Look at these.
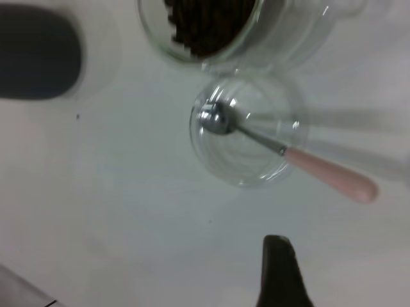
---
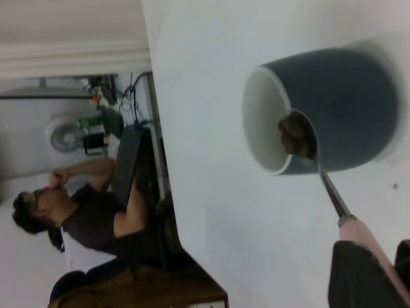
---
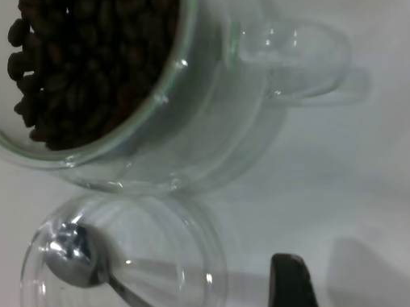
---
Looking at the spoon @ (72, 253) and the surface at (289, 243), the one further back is the spoon @ (72, 253).
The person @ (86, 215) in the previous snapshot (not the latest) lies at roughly 1.887 metres from the camera.
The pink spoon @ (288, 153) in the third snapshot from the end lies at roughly 0.236 metres from the camera.
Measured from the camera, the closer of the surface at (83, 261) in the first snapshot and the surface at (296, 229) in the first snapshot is the surface at (296, 229) in the first snapshot.
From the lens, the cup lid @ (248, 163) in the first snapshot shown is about 0.291 metres away.
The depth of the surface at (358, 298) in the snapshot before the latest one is 0.093 metres.
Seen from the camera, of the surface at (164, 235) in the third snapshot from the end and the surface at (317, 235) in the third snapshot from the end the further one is the surface at (164, 235) in the third snapshot from the end.
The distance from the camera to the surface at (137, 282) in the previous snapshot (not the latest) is 1.933 metres.
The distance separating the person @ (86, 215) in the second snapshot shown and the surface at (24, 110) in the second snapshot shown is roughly 0.919 metres.
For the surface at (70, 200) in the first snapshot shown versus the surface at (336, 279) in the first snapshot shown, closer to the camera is the surface at (336, 279) in the first snapshot shown.
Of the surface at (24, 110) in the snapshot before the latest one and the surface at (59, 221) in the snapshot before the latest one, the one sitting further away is the surface at (24, 110) in the snapshot before the latest one.
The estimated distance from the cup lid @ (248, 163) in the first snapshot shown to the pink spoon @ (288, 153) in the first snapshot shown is 0.058 metres.
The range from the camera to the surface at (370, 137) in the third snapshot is 0.187 metres.
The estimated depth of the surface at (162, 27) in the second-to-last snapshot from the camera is 0.791 metres.
